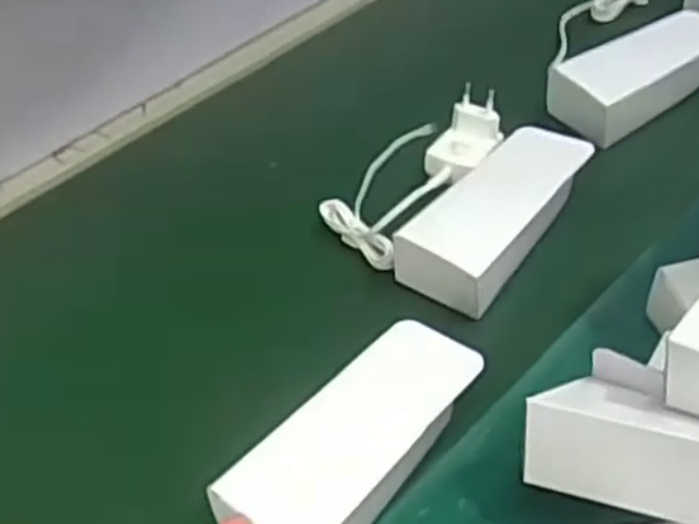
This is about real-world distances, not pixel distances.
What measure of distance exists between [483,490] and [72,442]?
0.898 ft

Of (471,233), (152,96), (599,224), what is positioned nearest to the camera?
(471,233)

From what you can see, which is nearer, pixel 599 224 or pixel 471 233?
pixel 471 233

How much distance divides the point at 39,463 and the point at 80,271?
0.410 ft

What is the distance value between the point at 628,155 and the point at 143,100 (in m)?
0.402

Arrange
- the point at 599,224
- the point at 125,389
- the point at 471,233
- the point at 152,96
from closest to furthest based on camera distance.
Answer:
the point at 471,233
the point at 125,389
the point at 599,224
the point at 152,96

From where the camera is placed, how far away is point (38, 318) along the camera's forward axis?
0.601m

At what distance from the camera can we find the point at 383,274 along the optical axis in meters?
0.593

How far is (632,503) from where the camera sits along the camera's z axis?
1.264 feet

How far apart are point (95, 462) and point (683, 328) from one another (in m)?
0.381

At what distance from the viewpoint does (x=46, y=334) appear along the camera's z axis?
23.62 inches

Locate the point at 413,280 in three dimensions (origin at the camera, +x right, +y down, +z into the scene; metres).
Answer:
(0.041, 0.012, 0.568)

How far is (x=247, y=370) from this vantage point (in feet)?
1.987

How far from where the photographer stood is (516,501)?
448 mm

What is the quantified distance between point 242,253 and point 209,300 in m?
0.039

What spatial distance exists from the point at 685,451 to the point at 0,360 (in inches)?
16.72

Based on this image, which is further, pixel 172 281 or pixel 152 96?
pixel 152 96

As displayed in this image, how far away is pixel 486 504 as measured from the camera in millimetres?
453

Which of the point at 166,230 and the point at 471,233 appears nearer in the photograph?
the point at 471,233

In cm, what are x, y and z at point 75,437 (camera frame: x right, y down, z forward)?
(-17.1, 11.1, 58.7)

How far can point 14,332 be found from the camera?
59.5 centimetres

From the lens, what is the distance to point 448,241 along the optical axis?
54.6cm

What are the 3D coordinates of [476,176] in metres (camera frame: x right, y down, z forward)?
(0.085, -0.057, 0.587)
